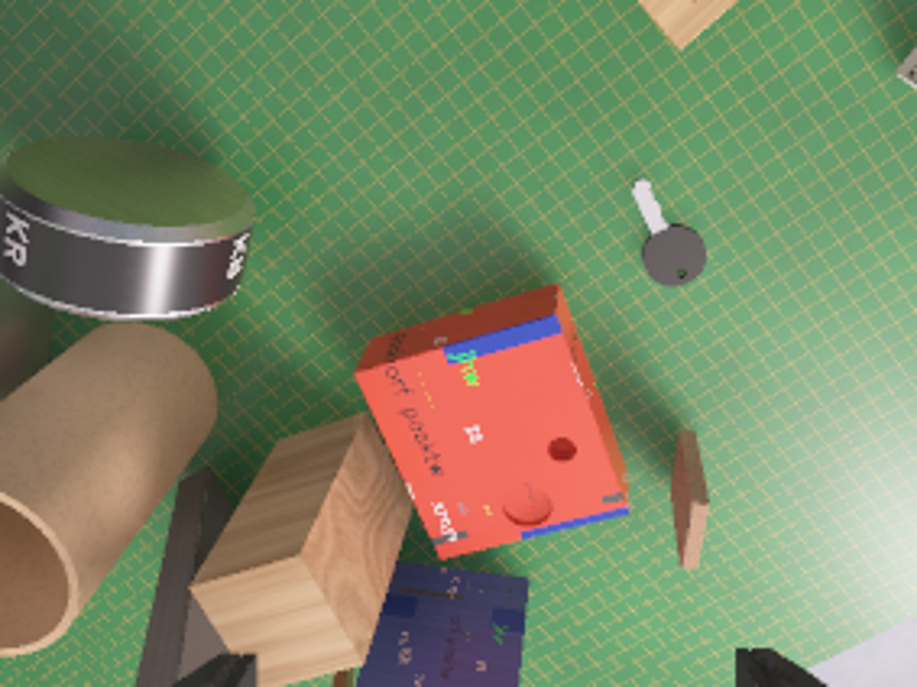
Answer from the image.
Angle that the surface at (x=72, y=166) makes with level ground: 90 deg
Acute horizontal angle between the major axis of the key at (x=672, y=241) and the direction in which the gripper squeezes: 54 deg
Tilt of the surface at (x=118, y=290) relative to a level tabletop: 24 deg
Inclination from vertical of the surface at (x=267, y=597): 90 deg
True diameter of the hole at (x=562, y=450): 0.4 inches
